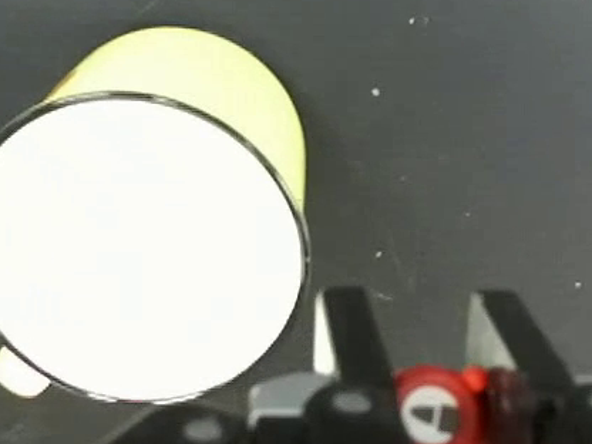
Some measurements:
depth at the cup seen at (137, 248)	28.2 cm
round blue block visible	No
